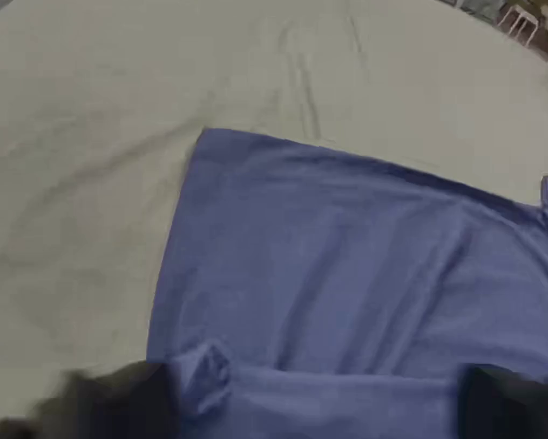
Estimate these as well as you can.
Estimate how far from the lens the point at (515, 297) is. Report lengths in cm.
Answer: 26.7 centimeters
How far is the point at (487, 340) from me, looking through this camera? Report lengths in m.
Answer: 0.238 meters
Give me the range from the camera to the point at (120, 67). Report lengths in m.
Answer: 0.385 meters
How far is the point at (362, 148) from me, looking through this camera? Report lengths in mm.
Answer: 350 millimeters
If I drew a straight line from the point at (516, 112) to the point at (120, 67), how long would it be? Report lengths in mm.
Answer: 746 millimeters
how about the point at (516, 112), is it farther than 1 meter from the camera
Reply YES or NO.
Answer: NO
